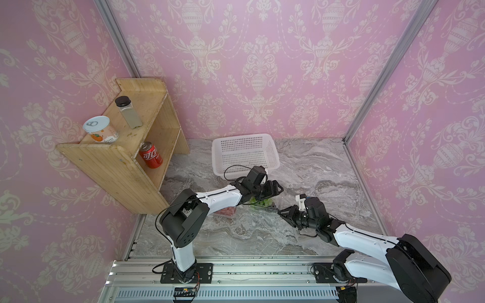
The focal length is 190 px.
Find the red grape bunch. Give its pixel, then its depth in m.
(229, 210), 0.859 m
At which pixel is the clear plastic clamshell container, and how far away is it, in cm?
(228, 208), 86.5 cm
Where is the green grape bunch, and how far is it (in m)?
(267, 202), 0.894 m
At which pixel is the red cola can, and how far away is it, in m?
(153, 159), 0.773 m
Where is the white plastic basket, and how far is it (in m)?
(232, 156), 1.137 m
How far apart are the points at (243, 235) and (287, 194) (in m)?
0.31
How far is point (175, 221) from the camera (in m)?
0.49
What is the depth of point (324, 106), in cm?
106.7
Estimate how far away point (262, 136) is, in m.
1.12
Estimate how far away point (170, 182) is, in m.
1.03
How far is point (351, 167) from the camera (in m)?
1.11
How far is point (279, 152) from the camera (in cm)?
116.1
